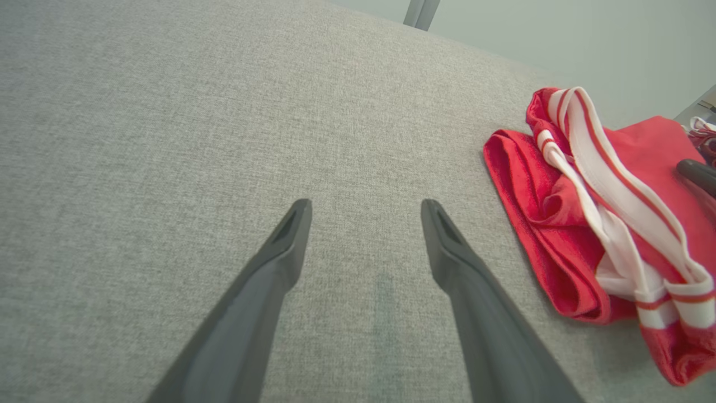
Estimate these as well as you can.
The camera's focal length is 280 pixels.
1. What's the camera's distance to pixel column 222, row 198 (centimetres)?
13.4 cm
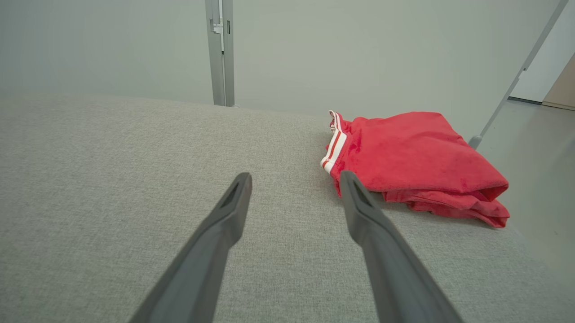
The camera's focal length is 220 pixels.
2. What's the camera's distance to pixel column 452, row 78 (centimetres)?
70.8 cm
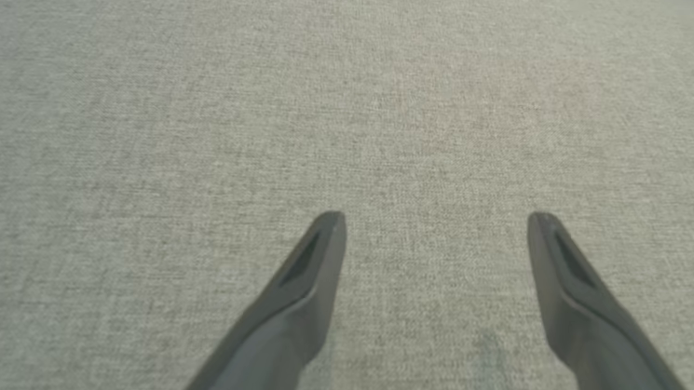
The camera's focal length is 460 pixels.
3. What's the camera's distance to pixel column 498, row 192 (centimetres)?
16.0 cm
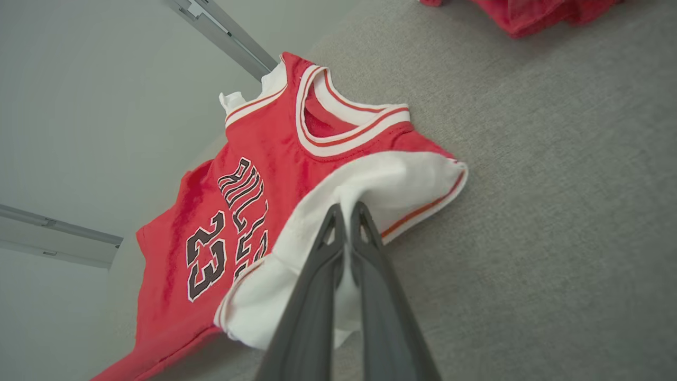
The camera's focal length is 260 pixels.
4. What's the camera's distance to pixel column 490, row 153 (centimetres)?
15.4 cm
